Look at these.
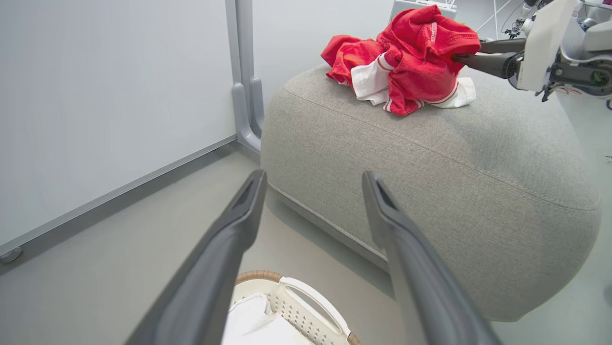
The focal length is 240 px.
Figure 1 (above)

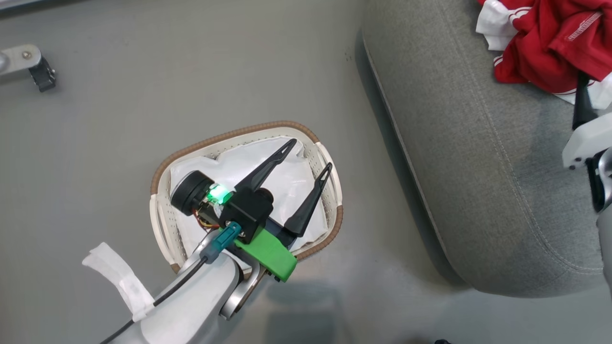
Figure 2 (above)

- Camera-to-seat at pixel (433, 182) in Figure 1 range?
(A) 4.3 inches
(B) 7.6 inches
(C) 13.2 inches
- C
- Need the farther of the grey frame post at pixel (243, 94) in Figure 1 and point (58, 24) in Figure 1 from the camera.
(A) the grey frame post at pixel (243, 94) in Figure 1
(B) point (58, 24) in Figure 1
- A
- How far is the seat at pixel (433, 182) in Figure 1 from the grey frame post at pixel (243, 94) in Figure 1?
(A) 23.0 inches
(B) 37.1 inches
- A
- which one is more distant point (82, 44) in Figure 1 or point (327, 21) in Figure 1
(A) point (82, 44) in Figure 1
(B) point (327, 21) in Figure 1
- B
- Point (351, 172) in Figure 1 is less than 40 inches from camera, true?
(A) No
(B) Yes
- B
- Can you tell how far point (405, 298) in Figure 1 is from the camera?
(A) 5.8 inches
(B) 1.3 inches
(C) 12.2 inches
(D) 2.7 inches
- D
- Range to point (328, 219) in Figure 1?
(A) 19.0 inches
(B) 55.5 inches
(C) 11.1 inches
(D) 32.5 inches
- A
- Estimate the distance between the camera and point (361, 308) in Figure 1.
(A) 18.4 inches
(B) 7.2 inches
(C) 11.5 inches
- A
